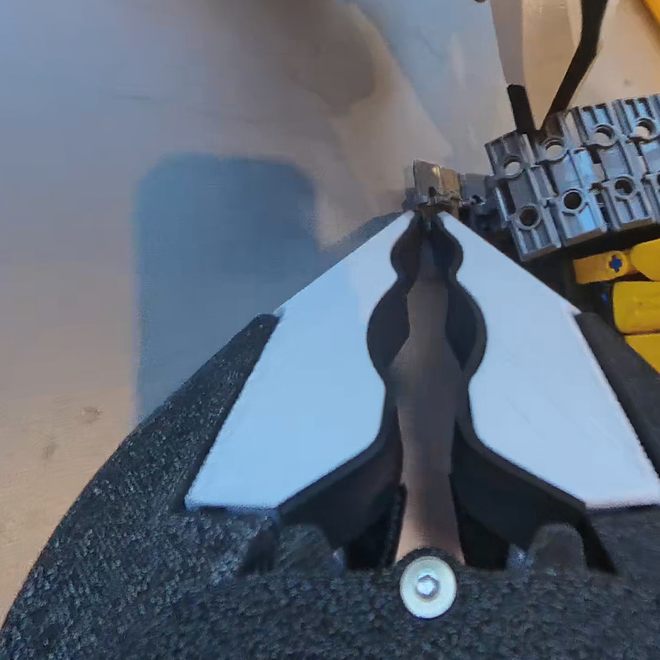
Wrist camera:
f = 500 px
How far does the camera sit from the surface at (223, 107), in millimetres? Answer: 149
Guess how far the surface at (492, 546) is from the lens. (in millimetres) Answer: 161
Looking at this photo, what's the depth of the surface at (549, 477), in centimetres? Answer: 6.5
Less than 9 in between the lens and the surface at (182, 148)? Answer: Yes
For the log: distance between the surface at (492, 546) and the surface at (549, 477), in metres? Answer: 0.111
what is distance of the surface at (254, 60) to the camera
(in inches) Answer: 6.0
